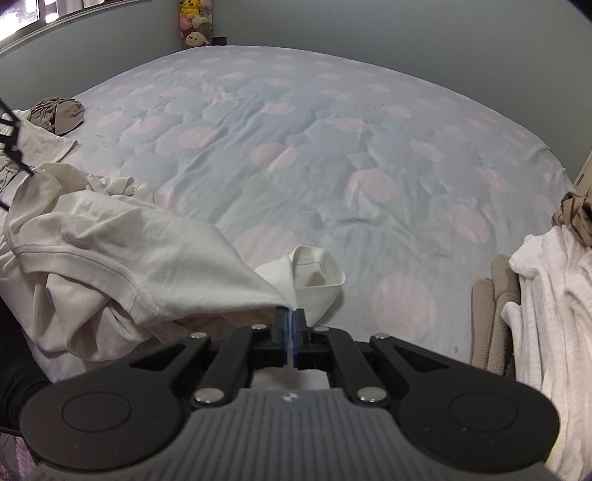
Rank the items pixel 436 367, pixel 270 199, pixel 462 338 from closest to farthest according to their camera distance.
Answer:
pixel 436 367
pixel 462 338
pixel 270 199

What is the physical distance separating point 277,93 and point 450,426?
25.40 inches

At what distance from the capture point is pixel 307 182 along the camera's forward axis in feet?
1.159

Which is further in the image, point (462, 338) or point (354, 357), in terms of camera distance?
point (462, 338)

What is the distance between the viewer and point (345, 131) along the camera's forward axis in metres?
0.452

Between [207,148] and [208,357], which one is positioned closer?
[208,357]

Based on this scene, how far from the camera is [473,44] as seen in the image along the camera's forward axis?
3.360 ft

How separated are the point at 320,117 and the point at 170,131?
11.00 inches

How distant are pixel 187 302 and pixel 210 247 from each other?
0.039m

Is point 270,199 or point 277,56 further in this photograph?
point 277,56

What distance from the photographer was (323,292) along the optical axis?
192 mm

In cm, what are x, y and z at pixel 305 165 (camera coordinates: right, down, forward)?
(1.9, -11.9, 37.8)

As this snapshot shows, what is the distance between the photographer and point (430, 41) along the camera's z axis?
1146mm

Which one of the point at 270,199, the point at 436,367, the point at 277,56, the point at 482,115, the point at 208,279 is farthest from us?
the point at 277,56

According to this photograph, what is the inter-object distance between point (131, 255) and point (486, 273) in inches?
13.95

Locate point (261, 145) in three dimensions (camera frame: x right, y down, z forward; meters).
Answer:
(-0.047, -0.161, 0.405)

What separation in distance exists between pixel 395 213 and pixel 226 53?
3.320 feet

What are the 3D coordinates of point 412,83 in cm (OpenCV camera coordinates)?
(40.5, -56.1, 74.6)

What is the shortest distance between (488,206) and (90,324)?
0.519 m

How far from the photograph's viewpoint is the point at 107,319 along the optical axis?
169 mm

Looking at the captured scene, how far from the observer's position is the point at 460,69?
1.172 m

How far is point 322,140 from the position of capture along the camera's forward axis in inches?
16.69

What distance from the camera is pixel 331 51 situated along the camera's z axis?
1.467 m
